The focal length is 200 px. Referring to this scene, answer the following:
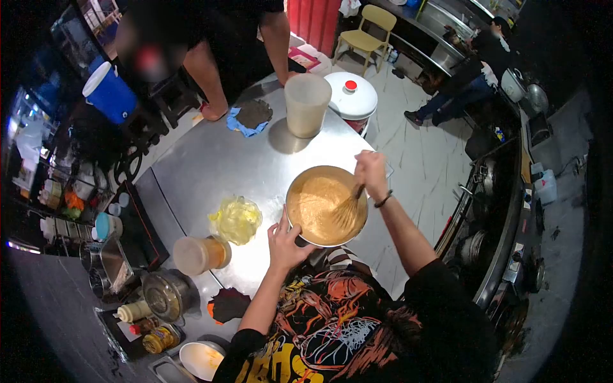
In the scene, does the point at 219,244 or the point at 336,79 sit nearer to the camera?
the point at 219,244

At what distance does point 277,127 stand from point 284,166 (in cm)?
14.8

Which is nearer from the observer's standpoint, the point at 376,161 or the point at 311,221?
the point at 376,161

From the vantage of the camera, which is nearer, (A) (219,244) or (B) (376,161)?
(B) (376,161)

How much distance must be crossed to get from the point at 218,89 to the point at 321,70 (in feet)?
5.225

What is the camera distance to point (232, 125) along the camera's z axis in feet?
2.159

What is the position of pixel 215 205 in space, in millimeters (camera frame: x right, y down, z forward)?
(-292, 73, 600)

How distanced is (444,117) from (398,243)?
2.004 meters

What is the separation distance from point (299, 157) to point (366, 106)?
0.400m

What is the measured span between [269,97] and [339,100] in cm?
28.2

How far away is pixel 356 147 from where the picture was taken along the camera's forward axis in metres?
0.675

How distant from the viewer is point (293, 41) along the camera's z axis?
187.6 cm

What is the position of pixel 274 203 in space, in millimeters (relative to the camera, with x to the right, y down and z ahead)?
(-88, 62, 602)

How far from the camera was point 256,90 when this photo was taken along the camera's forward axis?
2.356 ft

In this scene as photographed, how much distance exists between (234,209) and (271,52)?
1.755ft

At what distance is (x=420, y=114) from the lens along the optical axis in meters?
1.647

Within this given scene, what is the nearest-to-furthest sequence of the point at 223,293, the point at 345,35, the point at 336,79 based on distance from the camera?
the point at 223,293 → the point at 336,79 → the point at 345,35

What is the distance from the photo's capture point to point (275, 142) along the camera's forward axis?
0.656 metres

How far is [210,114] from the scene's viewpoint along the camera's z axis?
2.201 feet

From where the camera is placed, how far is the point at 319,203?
0.597 meters

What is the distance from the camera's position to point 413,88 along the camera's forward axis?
179.3cm

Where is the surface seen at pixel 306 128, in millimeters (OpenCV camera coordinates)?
(11, -178, 614)

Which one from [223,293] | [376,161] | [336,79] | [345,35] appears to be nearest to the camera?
[376,161]
